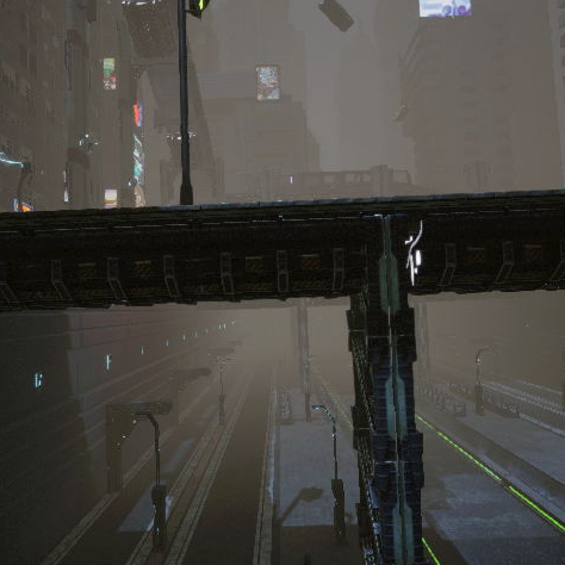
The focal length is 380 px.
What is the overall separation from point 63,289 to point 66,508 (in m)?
13.9

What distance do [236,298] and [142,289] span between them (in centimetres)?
239

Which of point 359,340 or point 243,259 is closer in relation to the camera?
point 243,259

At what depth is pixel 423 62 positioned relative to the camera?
74622mm

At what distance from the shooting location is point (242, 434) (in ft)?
99.1

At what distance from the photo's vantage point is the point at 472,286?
9.82 meters

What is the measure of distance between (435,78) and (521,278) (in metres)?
77.7

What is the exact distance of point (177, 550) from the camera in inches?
614

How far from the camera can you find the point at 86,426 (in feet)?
61.9

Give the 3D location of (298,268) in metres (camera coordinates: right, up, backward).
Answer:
(0.37, 0.33, -9.10)

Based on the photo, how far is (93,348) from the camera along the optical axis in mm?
20419

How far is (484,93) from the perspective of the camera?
72.6 m

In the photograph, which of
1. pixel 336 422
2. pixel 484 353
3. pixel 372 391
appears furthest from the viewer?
pixel 484 353

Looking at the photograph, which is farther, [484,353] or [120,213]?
[484,353]

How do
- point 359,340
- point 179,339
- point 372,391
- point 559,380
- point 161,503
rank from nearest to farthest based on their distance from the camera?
point 372,391 < point 359,340 < point 161,503 < point 179,339 < point 559,380

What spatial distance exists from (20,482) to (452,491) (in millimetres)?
21767

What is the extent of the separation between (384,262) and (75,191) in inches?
1020

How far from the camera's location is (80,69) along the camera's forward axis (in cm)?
2875

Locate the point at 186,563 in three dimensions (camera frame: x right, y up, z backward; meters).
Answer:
(-3.79, -11.05, -14.76)

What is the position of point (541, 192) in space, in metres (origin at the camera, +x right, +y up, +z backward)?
(5.50, 1.91, -8.27)

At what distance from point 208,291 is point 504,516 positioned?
20.1m

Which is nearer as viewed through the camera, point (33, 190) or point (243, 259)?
point (243, 259)

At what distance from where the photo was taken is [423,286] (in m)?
9.78
